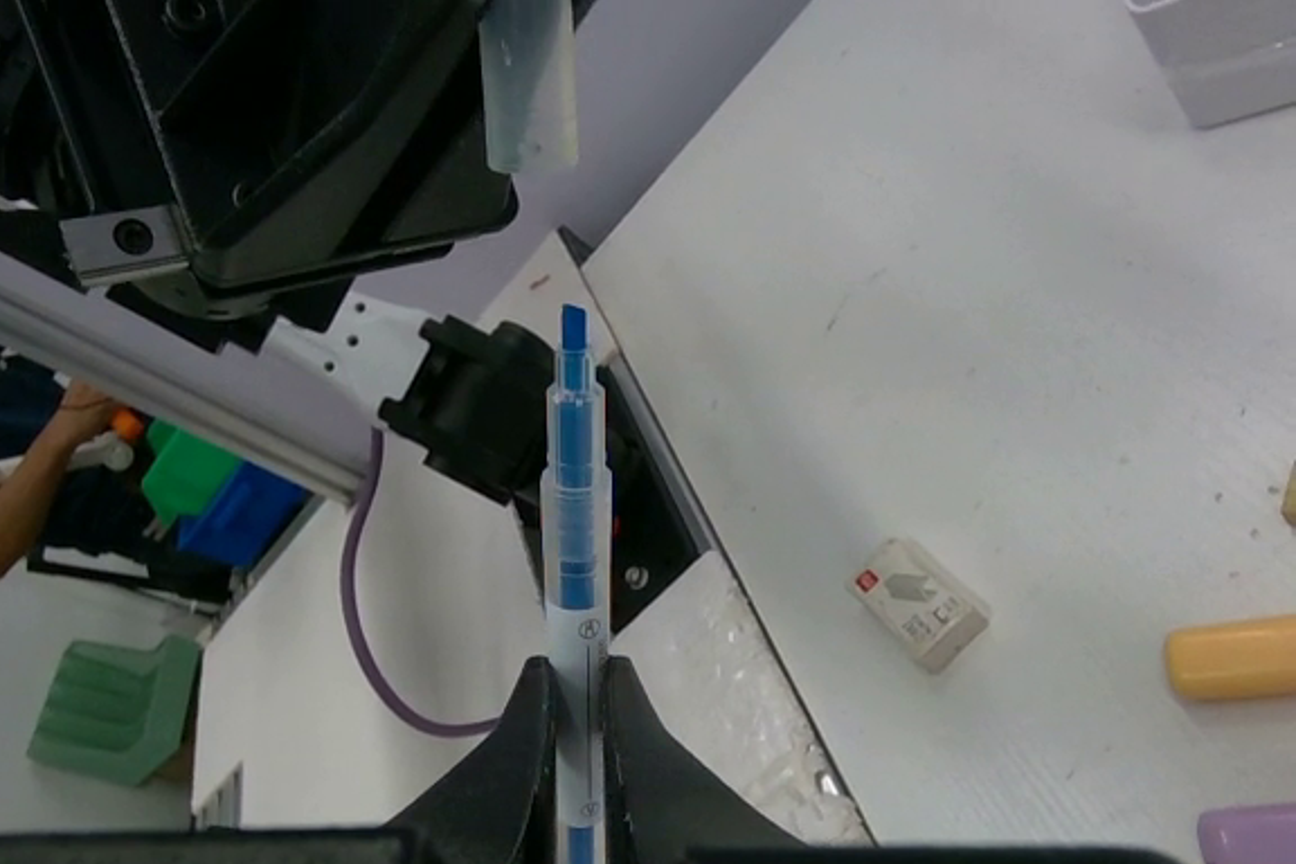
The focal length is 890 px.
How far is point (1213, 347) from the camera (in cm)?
32.7
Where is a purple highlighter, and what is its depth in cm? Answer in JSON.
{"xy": [1247, 842], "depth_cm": 25.2}
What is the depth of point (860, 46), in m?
0.552
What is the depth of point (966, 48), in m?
0.483
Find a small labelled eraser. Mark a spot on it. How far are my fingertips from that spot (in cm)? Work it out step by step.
Where the fingertips would meet: at (585, 653), depth ≈ 14.9 cm
Small labelled eraser: at (907, 590), depth ≈ 36.5 cm
Forward = object depth - fingertip depth = 36.5 - 14.9 = 21.6 cm
Right of the fingertips ≈ 13.1 cm
Down from the fingertips ≈ 0.0 cm
Distance = √(forward² + right² + down²) = √(21.6² + 13.1² + 0.0²) = 25.3 cm
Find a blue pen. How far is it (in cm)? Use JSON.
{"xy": [579, 478], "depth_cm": 12.3}
